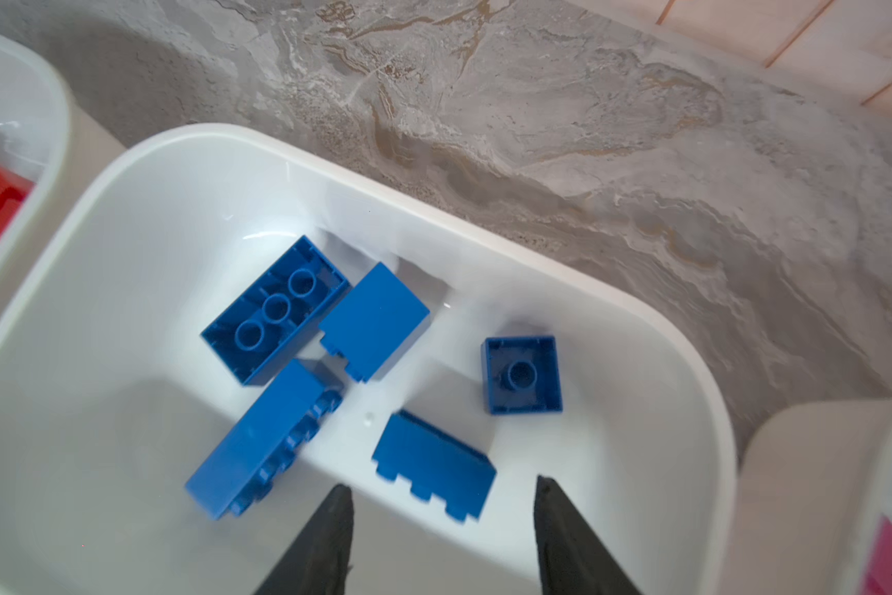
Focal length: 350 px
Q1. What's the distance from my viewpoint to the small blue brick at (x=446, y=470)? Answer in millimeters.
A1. roughly 139 mm

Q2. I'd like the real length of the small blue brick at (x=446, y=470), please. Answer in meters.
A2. roughly 0.048 m

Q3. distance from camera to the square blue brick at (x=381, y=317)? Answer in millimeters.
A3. roughly 151 mm

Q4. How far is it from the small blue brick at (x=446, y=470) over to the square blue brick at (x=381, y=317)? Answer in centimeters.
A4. roughly 6.5 cm

